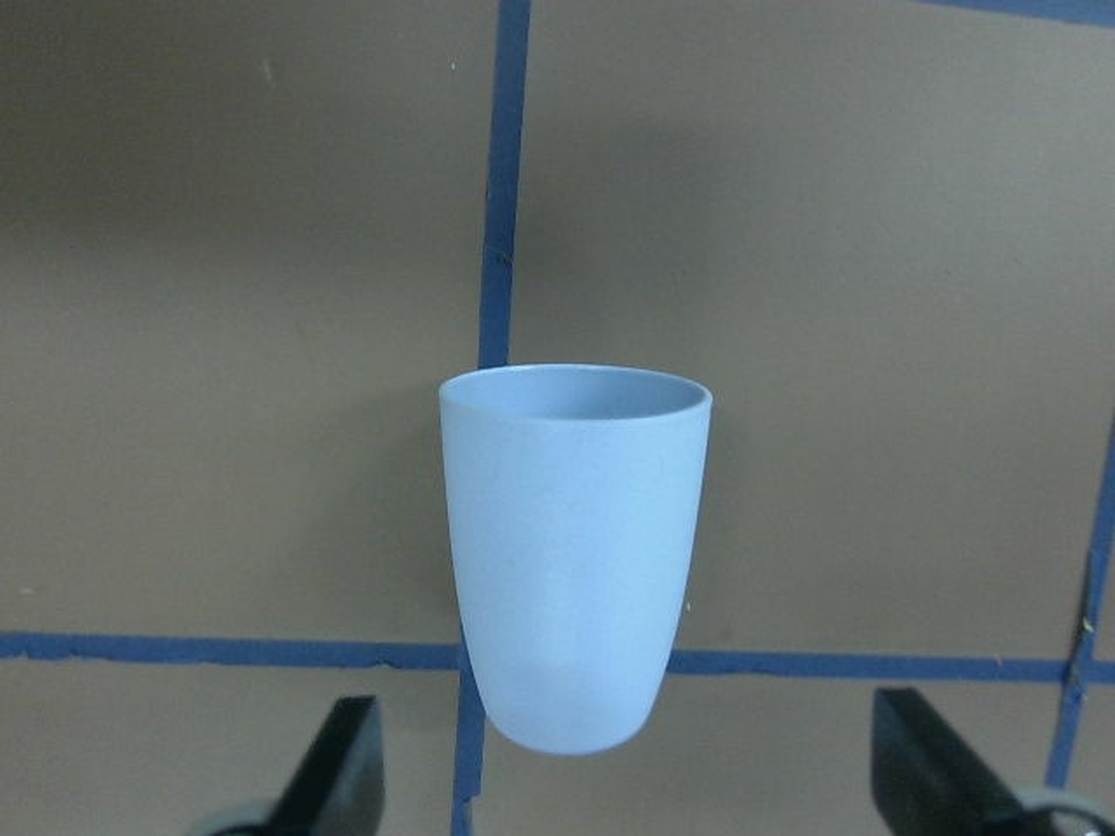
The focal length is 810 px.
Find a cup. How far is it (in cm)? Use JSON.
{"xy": [575, 462], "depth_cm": 20.7}
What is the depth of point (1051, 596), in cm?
31.8
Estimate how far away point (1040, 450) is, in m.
0.308
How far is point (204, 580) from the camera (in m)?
0.274
